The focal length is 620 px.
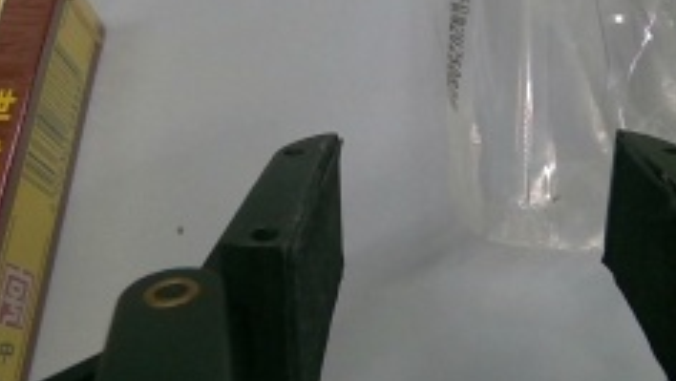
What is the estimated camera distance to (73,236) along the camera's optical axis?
0.477 feet

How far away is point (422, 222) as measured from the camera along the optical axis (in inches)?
5.63

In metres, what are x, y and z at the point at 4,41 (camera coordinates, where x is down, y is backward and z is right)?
(-0.031, -0.135, -0.068)

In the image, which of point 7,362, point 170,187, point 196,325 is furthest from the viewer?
point 170,187

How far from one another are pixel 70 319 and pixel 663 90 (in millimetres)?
150

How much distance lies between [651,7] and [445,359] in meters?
0.112

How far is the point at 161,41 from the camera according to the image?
163mm

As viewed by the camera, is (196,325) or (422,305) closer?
(196,325)

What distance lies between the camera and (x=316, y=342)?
8.4 centimetres

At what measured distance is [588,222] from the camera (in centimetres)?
14.1

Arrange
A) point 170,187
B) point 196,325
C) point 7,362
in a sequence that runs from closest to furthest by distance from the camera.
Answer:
point 196,325, point 7,362, point 170,187

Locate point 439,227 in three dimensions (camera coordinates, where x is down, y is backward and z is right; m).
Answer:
(0.009, -0.142, 0.024)

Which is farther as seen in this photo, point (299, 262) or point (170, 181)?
point (170, 181)

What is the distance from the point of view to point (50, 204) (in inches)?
5.54

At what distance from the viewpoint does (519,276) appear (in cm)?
13.7

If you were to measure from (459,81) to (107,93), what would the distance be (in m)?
0.087

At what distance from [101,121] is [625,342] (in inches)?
5.15

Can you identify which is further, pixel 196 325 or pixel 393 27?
pixel 393 27

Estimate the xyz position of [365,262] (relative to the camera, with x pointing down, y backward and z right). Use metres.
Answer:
(0.016, -0.140, 0.007)

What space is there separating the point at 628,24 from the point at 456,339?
0.320 feet

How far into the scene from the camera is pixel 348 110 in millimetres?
154

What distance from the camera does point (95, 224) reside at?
14.6 cm
